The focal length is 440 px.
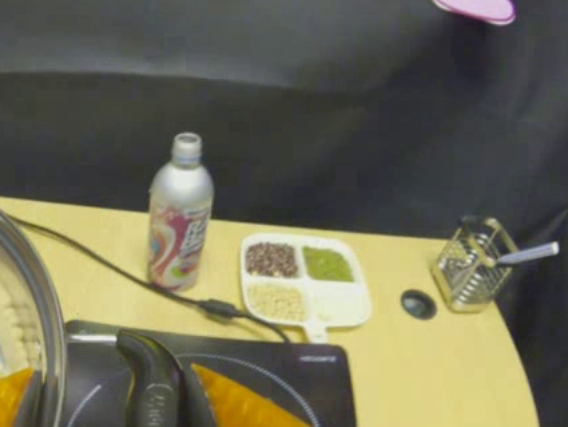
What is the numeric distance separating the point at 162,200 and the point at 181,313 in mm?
145

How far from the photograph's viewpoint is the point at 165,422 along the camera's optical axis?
0.10 meters

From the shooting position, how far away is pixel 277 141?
0.68m

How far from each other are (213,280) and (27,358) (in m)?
0.37

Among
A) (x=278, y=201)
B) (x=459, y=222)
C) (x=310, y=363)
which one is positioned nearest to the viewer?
(x=310, y=363)

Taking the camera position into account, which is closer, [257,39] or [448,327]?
[448,327]

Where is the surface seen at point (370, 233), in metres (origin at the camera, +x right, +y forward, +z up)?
(0.171, 0.819, -0.042)

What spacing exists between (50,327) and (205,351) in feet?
0.84

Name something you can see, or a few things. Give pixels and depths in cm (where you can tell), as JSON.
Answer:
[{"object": "patterned metal bottle", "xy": [178, 213], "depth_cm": 41.3}, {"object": "cable", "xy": [100, 260]}, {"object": "small wire basket", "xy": [468, 264]}]

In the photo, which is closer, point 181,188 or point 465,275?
point 181,188

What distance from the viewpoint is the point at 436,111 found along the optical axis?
0.69 metres

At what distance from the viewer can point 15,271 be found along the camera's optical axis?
15.1 centimetres

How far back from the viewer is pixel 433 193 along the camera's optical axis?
2.573 ft

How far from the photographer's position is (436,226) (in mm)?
830

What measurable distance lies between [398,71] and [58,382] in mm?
666

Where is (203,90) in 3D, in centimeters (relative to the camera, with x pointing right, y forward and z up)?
(-11.0, 61.1, 20.6)

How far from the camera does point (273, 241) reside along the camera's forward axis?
581 millimetres

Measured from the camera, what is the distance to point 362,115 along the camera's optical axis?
2.219 ft
